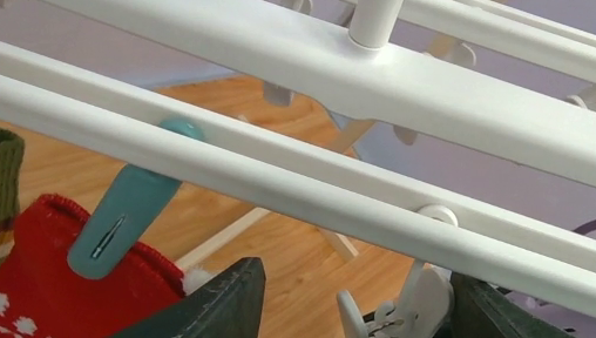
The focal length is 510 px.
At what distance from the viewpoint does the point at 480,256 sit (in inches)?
4.76

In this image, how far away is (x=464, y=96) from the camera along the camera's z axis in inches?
5.27

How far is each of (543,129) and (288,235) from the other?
23.89 inches

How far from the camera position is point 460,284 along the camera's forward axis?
12.4 centimetres

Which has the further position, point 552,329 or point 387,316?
point 387,316

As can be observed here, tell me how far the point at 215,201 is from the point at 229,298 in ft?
1.92

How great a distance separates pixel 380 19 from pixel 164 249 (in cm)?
53.1

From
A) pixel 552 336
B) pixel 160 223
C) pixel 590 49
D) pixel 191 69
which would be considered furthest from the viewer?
pixel 191 69

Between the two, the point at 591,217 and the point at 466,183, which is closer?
the point at 591,217

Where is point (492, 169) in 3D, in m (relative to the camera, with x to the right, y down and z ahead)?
(0.324, 0.000, 0.816)

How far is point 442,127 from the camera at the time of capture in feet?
0.44

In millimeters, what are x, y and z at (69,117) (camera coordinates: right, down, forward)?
(-55, -12, 130)

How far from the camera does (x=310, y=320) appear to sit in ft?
2.18

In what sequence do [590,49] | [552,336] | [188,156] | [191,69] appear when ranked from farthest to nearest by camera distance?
[191,69] → [590,49] → [188,156] → [552,336]

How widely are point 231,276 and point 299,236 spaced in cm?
60.7

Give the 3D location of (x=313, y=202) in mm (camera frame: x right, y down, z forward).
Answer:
(4, 8, 122)

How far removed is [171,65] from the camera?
755 millimetres

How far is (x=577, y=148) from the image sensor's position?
0.13 metres

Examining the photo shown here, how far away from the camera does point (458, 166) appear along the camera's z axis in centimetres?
85.6

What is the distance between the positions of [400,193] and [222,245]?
0.55 meters

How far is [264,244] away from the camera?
0.69m

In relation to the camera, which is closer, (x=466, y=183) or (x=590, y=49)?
(x=590, y=49)

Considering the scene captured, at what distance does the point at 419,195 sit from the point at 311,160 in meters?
0.03
